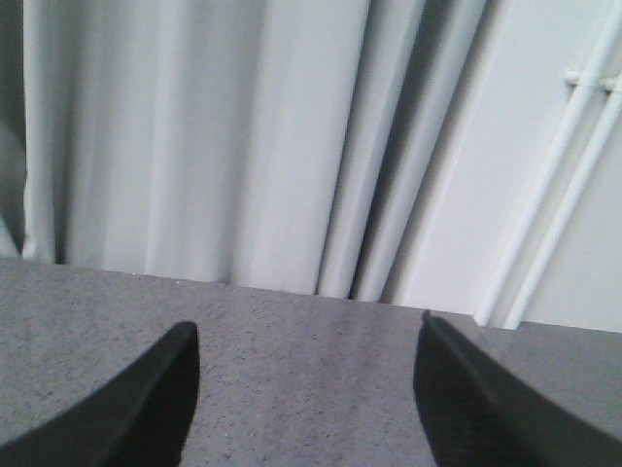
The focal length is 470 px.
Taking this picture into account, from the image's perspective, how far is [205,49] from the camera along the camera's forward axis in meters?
0.53

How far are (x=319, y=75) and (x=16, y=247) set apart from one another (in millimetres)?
439

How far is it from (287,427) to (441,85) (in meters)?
0.42

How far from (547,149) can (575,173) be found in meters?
0.05

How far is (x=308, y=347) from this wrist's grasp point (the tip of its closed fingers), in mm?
469

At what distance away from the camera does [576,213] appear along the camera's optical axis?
653mm

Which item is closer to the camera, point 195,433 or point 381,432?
point 195,433

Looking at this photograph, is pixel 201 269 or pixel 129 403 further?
pixel 201 269

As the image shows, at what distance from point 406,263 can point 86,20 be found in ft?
1.64

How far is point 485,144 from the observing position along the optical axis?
1.987 ft

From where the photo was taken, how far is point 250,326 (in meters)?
0.58

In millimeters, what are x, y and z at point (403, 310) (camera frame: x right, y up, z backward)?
(130, -127, -689)

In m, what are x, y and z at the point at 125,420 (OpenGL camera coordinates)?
(-0.028, -0.030, -0.072)

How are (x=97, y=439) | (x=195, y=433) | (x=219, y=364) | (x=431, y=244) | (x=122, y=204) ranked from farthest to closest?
(x=431, y=244) → (x=122, y=204) → (x=219, y=364) → (x=195, y=433) → (x=97, y=439)

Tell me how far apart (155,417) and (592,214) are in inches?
27.72

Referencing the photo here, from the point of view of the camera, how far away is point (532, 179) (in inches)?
24.77

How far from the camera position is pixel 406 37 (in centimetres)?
54.4

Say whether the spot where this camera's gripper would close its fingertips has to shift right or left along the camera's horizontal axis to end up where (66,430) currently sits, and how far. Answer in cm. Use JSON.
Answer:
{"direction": "left", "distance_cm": 3.6}

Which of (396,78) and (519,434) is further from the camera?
(396,78)

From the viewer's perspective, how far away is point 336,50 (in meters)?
0.54

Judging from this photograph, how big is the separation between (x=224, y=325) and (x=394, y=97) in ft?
1.12

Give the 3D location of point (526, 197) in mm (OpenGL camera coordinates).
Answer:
(281, 33, -636)

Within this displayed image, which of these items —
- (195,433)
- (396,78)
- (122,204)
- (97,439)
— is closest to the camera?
(97,439)

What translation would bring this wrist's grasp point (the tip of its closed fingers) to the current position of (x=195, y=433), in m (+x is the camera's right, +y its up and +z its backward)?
(-0.107, -0.157, -0.314)

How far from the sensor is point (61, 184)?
59.8cm

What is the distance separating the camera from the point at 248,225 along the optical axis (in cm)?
64.0

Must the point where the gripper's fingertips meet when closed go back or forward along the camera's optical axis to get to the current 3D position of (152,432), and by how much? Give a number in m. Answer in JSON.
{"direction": "back", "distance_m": 0.037}
